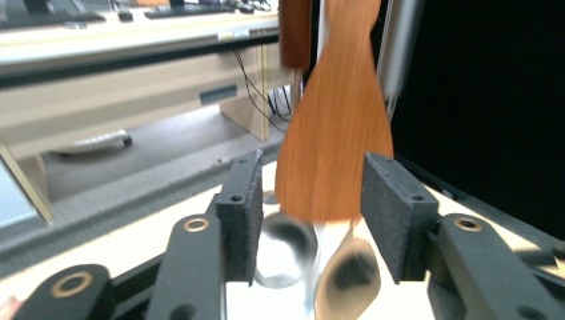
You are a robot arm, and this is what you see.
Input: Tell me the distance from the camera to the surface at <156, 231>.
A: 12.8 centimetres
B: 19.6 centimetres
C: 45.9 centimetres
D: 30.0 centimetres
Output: C: 45.9 centimetres
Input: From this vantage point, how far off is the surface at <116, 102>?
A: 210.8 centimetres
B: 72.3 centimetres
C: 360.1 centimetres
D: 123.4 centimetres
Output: D: 123.4 centimetres
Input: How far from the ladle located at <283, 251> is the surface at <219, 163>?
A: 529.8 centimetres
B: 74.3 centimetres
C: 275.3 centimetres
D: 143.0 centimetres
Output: D: 143.0 centimetres
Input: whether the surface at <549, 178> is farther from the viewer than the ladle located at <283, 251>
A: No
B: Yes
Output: B: Yes
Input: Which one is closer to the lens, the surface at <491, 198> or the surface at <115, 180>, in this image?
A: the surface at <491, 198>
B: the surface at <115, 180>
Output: A: the surface at <491, 198>
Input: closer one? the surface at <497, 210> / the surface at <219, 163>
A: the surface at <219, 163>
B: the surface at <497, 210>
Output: B: the surface at <497, 210>
